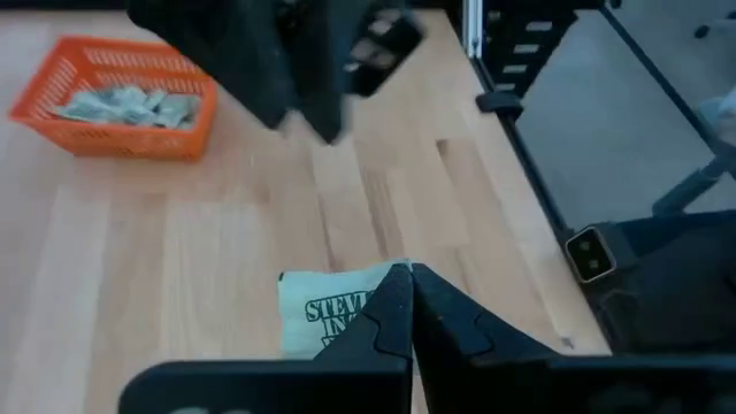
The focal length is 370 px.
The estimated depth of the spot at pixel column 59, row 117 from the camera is 349 mm.
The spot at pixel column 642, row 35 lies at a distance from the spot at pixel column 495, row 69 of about 2080 mm.
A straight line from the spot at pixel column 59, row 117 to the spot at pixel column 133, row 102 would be 64 mm long.
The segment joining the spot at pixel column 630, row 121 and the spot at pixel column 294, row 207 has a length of 1893 mm.
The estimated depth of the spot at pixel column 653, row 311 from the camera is 349 mm.
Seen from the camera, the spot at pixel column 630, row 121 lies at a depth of 1698 mm.
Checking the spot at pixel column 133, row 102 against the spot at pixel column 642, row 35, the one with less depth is the spot at pixel column 133, row 102.
